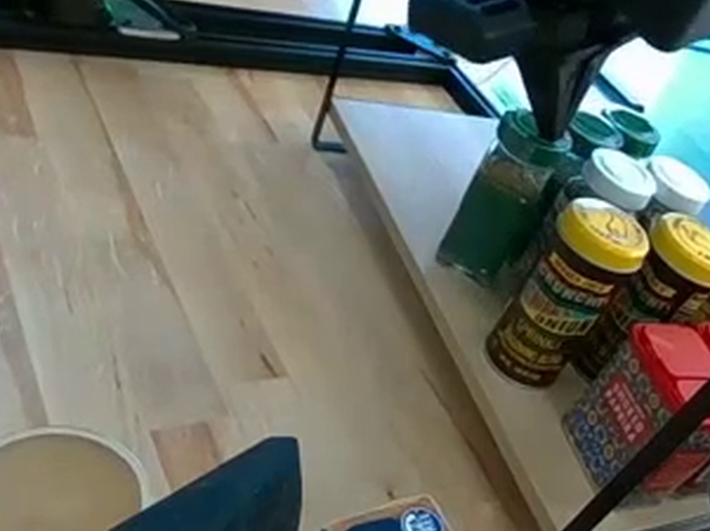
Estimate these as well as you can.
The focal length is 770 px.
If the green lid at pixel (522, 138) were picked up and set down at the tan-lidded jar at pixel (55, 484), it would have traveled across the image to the left.
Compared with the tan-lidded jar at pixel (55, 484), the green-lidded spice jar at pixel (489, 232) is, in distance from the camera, farther.
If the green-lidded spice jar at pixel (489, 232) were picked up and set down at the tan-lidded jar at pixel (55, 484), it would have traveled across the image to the left.
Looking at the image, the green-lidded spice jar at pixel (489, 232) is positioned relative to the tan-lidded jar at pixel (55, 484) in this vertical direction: up.
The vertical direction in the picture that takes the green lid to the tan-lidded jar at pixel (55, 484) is down.
